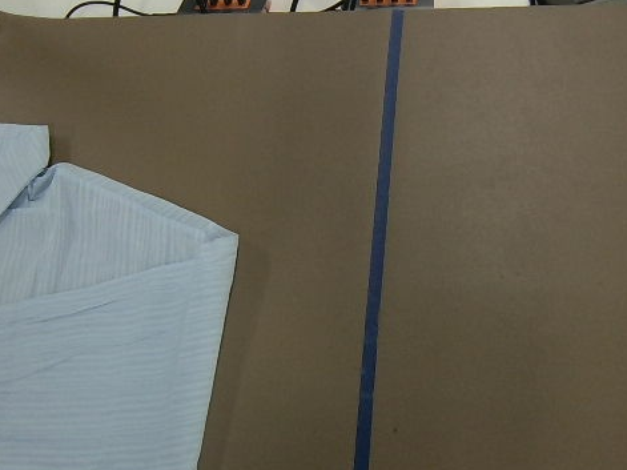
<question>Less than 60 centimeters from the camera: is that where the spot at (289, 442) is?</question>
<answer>yes</answer>
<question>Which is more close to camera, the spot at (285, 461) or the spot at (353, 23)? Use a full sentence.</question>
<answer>In this photo, of the spot at (285, 461) and the spot at (353, 23), the one closer to the camera is the spot at (285, 461).</answer>
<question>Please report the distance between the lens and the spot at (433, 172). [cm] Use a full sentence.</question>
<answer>The spot at (433, 172) appears at a camera distance of 46.9 centimeters.</answer>
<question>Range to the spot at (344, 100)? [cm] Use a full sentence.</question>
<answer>The picture puts the spot at (344, 100) at a depth of 50.5 centimeters.</answer>
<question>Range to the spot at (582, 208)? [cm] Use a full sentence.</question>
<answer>From the look of it, the spot at (582, 208) is 44.0 centimeters from the camera.</answer>
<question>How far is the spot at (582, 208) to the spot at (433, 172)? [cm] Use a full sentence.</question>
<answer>The distance separating the spot at (582, 208) and the spot at (433, 172) is roughly 11.1 centimeters.</answer>
